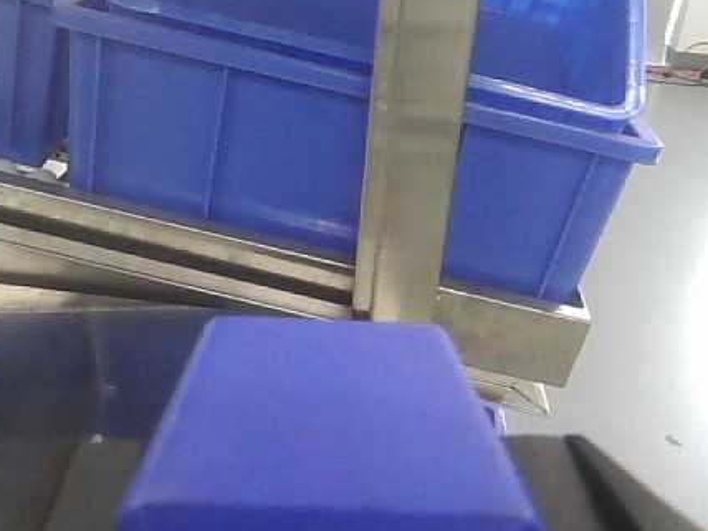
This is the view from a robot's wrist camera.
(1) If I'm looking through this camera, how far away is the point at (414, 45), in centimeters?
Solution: 53.8 cm or so.
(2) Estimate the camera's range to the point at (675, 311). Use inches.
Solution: It's roughly 90.3 in from the lens.
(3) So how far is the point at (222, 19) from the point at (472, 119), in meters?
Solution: ~0.206 m
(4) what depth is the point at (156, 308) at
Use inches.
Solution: I'd estimate 24.9 in.
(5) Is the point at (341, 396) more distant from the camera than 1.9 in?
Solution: yes
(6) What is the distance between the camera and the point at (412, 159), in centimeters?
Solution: Close to 57.9 cm.
